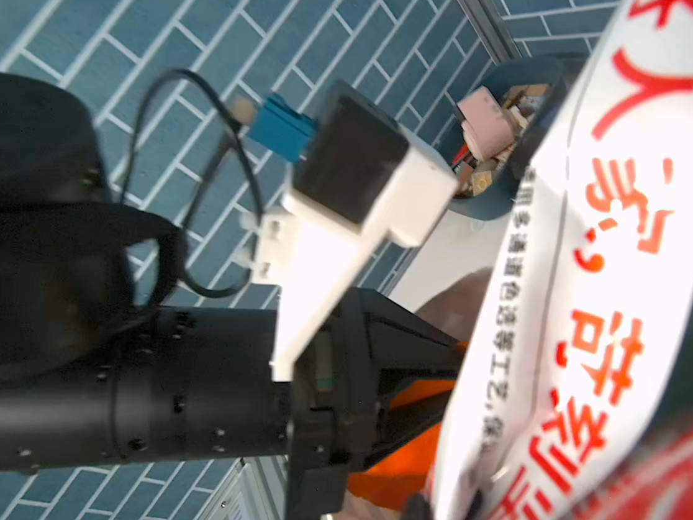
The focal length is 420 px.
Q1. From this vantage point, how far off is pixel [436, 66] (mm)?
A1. I'd say 671 mm.

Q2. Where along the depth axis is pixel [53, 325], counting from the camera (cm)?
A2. I'd estimate 13.5 cm.

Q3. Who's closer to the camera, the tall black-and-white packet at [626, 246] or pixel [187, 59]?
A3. the tall black-and-white packet at [626, 246]

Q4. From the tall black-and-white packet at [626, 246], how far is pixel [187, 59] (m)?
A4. About 0.579 m apart.

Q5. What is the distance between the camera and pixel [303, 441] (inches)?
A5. About 5.4 in.

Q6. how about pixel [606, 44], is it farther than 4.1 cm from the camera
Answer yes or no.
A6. Yes.

